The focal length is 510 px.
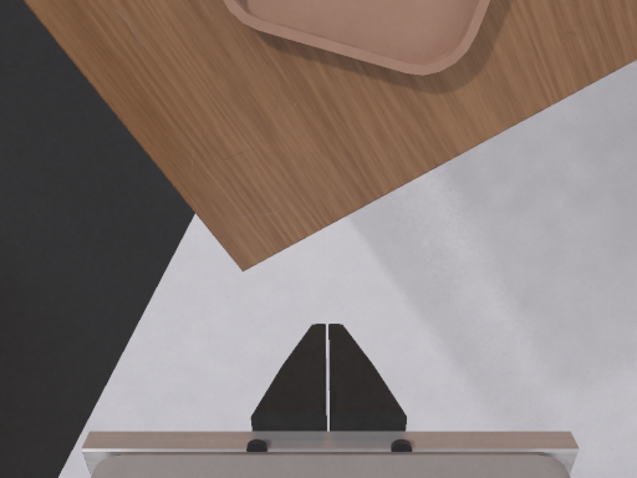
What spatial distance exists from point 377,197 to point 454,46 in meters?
0.099

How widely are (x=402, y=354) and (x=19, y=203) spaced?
137.9cm

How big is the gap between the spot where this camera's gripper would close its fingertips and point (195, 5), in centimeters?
19.8

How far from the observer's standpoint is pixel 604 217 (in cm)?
136.3

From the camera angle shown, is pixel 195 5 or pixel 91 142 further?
pixel 91 142

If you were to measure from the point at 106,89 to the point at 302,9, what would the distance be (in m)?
0.123

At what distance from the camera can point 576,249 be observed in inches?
55.60

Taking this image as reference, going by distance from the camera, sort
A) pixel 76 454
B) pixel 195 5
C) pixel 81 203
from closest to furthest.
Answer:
pixel 195 5 → pixel 81 203 → pixel 76 454

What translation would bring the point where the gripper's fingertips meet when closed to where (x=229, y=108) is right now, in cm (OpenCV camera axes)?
(-5.6, -10.7, 12.7)

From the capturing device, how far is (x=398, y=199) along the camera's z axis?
1.349 metres

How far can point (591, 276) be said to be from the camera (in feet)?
4.771

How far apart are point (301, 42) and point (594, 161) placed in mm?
1240

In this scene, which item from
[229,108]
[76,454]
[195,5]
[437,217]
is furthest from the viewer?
[76,454]

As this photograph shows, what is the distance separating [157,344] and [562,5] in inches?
60.66

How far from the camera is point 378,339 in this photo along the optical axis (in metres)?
1.576

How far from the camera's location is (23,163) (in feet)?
1.285

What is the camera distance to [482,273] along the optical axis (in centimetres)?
145.5

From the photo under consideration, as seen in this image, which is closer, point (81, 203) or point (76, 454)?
point (81, 203)

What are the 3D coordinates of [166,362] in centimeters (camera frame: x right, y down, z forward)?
(-48.8, 39.7, 163.8)

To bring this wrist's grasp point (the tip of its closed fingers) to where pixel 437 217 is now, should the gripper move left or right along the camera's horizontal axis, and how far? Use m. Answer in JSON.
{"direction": "right", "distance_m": 0.316}

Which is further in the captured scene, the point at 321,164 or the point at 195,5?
the point at 321,164

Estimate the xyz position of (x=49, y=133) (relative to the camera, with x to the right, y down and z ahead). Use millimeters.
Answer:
(-230, -90, 436)

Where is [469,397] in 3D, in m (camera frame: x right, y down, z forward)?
(0.499, 0.524, 1.689)

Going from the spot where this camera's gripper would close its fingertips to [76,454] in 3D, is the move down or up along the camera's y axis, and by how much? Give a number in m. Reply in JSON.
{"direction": "down", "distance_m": 0.755}

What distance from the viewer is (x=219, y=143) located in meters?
0.312

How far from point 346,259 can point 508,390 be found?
732mm

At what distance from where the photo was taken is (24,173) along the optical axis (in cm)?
38.8
